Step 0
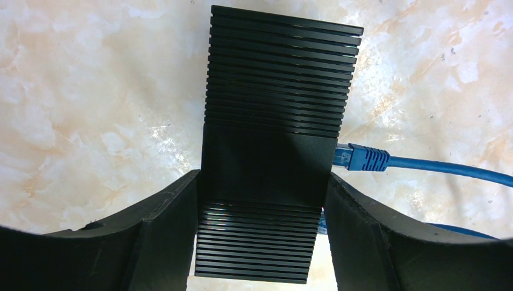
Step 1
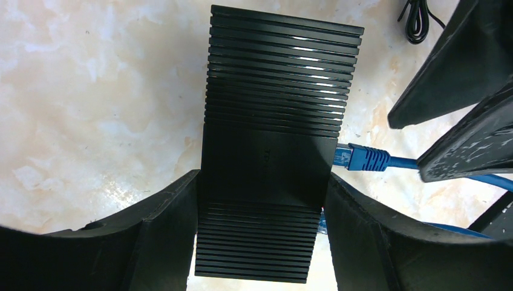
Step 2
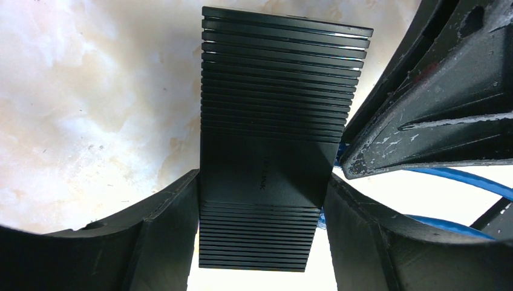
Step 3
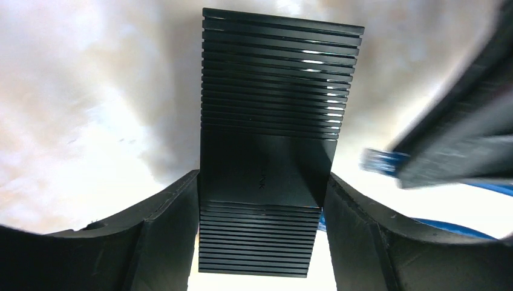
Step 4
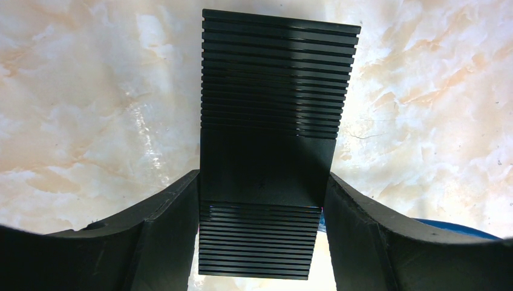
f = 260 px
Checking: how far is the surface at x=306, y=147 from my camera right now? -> Roughly 12.5 centimeters.
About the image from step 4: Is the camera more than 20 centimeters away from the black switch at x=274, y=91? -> No.
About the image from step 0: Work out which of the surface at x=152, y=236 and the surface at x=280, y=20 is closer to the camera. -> The surface at x=152, y=236.
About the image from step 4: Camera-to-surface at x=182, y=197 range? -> Roughly 10.6 centimeters.
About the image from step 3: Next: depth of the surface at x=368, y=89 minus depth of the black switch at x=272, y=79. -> Roughly 5.7 centimeters.
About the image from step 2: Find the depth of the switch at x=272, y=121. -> Roughly 11.9 centimeters.
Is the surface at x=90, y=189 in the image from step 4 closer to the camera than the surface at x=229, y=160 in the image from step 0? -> No.
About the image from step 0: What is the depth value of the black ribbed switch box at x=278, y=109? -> Roughly 11.9 centimeters.
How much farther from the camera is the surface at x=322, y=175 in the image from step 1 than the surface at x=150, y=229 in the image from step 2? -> 5.3 centimeters.
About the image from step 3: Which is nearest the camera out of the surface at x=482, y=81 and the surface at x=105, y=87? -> The surface at x=482, y=81.
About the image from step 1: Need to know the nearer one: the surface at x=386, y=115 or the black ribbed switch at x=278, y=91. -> The black ribbed switch at x=278, y=91.
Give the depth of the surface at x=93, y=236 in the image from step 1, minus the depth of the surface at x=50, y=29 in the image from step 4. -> -7.6 centimeters.
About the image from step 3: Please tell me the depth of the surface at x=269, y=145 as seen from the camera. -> Roughly 12.4 centimeters.
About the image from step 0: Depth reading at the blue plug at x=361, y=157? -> Roughly 13.8 centimeters.
